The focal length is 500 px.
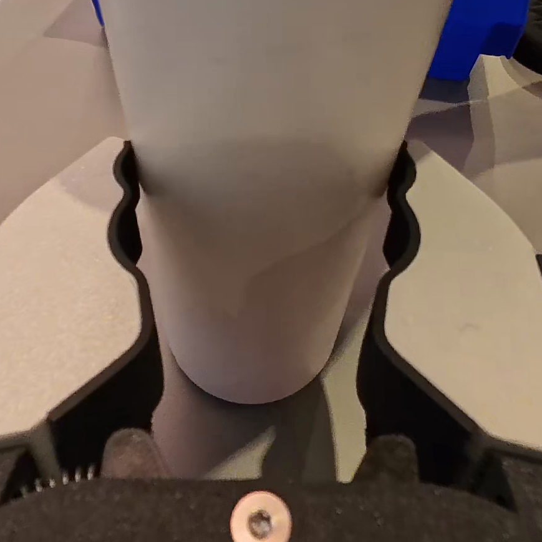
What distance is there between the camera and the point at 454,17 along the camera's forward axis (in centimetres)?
28.2

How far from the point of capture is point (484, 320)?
0.262 ft

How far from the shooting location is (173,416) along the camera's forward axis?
203 millimetres

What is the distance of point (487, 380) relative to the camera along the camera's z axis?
72 mm

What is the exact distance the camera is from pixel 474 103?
1.034 feet

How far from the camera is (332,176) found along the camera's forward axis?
0.324ft

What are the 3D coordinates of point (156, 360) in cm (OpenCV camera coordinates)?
(-1.7, 1.3, 8.1)

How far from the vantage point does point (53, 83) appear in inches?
12.03

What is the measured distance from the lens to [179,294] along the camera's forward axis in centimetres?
14.4

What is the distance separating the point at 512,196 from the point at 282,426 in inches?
6.90

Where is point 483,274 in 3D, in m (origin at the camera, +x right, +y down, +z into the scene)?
(0.036, 0.000, 0.087)

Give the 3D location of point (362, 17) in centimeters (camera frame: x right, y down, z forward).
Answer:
(1.4, -3.8, 7.0)

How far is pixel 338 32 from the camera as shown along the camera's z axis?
7.1 centimetres
